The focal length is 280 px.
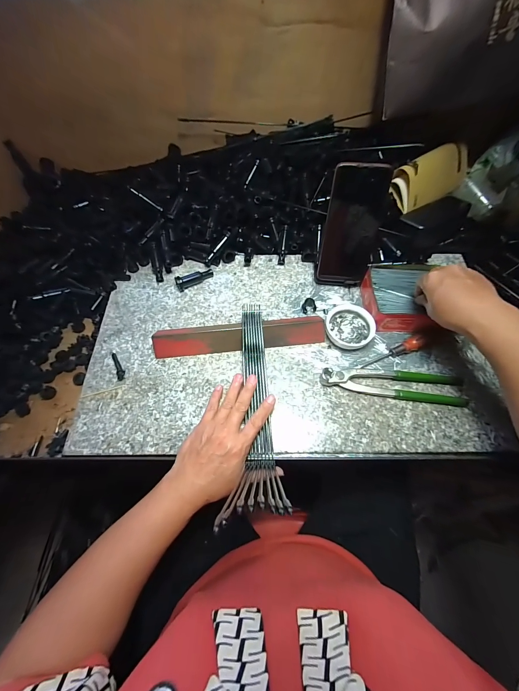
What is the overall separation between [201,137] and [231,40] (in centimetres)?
15.6

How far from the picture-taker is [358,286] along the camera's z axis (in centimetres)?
49.0

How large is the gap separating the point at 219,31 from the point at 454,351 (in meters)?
0.63

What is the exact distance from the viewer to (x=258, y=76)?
49.6cm

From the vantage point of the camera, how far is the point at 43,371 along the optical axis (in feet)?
1.44

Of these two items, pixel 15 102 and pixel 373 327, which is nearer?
pixel 373 327

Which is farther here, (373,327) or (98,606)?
(373,327)

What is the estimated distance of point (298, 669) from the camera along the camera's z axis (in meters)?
0.19

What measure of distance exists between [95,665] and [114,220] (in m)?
0.58

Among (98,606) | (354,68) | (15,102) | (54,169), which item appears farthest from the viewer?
(54,169)

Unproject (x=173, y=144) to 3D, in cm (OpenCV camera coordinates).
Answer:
(-18.0, -42.0, 58.0)

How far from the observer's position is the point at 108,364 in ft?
1.39

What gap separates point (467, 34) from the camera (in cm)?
37.5

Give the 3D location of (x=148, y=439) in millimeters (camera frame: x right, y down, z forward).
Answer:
(-148, 126, 371)

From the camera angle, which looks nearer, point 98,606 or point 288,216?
point 98,606

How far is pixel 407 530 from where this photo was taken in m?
0.47

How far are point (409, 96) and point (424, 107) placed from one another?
0.103 ft

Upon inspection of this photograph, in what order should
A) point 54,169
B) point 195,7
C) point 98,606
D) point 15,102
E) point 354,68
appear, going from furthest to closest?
1. point 54,169
2. point 15,102
3. point 354,68
4. point 195,7
5. point 98,606

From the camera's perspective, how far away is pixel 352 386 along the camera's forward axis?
40.3 centimetres

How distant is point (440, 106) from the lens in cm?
43.5

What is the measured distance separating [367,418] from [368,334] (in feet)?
0.42

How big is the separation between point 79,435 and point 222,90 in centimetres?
62.8

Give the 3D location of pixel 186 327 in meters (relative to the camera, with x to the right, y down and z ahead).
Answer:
(-0.119, -0.030, 0.455)
